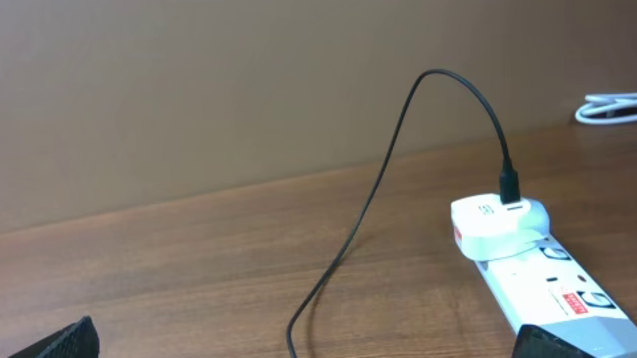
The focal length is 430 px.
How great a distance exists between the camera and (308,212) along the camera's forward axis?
52.8 cm

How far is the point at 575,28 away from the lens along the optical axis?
0.548m

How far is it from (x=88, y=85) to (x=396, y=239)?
1.533ft

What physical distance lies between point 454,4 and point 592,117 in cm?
23.8

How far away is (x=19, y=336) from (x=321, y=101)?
44.6cm

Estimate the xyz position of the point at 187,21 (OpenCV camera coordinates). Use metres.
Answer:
(-0.168, -0.202, 0.550)

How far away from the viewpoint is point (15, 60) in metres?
0.575

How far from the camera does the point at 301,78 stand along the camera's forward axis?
0.581 m

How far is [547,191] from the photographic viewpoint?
17.98 inches

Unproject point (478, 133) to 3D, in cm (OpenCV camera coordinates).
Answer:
(22.3, -6.4, 60.9)

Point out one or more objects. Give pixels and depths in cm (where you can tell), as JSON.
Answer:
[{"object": "cable", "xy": [337, 259]}, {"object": "socket", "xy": [555, 287], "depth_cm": 30.3}]

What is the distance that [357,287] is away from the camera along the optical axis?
38.7 cm

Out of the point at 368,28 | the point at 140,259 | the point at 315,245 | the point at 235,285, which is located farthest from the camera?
the point at 368,28

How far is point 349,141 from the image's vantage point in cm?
61.9

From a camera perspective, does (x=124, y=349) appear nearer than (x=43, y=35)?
Yes

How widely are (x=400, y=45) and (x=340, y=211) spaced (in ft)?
0.757

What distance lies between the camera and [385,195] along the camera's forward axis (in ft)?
1.720

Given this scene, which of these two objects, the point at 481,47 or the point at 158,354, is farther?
the point at 481,47
